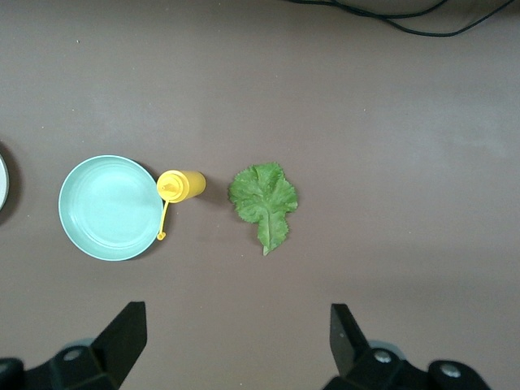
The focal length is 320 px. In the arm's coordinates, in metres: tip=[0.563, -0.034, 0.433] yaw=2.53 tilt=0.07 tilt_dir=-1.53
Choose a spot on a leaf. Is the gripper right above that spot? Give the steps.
Leaf: pixel (262, 195)
Spot straight below the gripper: (263, 214)
Gap right in the image ≈ -0.001 m
Gap up in the image ≈ 0.035 m
Image right, in the arm's axes = (cos(yaw), sin(yaw)) = (cos(2.53), sin(2.53)) = (-0.819, 0.574)
Image up, in the arm's axes = (-sin(yaw), cos(yaw)) = (-0.574, -0.819)
Move = gap right × image right + gap up × image up = -0.001 × (-0.819, 0.574) + 0.035 × (-0.574, -0.819) = (-0.019, -0.029) m
New position = tip + move = (0.563, -0.034) + (-0.019, -0.029) = (0.544, -0.063) m
Distance to move = √((-0.019)² + (-0.029)²) = 0.035 m
Lined up (within 0.02 m)? 0.035 ≥ 0.02, so no
